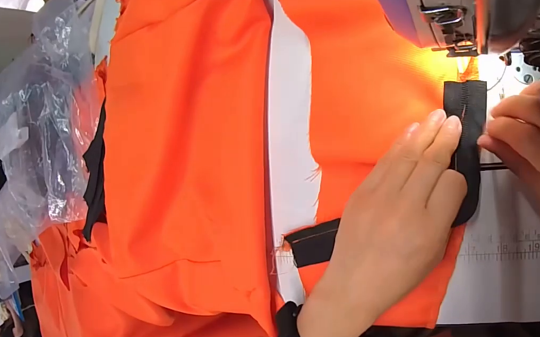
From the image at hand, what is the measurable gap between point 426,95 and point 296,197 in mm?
139

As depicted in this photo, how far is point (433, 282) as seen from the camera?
8.39 inches

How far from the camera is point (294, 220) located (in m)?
0.29

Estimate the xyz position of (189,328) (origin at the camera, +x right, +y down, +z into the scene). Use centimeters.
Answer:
(-17.2, 29.0, 56.0)

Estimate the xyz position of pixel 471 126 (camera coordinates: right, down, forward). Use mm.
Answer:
(137, -33, 195)

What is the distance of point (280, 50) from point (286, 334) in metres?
0.25

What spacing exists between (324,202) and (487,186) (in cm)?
13.3

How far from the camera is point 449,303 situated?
0.21 meters

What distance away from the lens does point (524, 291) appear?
175mm

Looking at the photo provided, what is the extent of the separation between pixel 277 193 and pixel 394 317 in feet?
0.49

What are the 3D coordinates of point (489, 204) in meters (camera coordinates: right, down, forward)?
(0.156, 0.024, 0.195)

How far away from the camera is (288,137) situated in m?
0.29

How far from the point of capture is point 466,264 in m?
0.20

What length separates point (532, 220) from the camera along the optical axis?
175 millimetres

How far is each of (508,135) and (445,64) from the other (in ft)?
0.27

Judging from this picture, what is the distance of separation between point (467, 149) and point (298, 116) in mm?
144

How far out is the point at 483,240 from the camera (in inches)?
7.73

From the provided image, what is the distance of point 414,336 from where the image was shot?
1.086 ft
